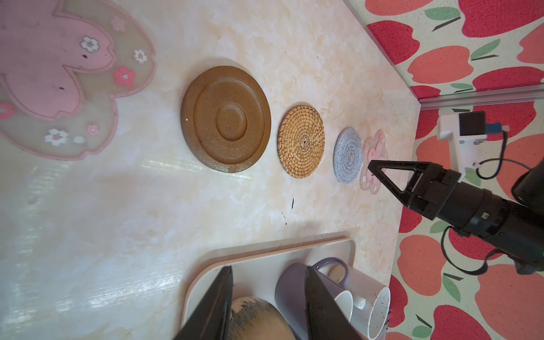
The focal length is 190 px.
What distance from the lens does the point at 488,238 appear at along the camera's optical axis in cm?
23.9

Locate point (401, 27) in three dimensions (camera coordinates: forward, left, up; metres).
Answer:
(0.422, -0.297, 0.288)

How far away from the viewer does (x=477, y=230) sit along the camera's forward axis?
24.2 cm

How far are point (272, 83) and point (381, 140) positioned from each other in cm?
37.4

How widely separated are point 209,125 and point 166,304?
0.602ft

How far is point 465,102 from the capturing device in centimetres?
62.5

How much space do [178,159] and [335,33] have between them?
1.069 ft

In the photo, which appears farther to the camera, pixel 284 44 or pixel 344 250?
pixel 344 250

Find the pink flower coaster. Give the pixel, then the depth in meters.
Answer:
[53, 79], 0.135 meters

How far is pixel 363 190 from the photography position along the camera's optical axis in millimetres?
463

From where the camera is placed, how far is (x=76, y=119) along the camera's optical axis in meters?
0.145

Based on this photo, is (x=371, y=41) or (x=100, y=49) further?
(x=371, y=41)

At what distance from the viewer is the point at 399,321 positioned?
69.4cm

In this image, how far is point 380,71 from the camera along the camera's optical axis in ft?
1.473

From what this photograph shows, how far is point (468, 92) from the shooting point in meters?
0.612

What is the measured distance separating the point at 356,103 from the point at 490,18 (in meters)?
0.289

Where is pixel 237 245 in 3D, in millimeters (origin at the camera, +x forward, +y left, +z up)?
(252, 40, -98)

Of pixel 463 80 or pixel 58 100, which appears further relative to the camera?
pixel 463 80
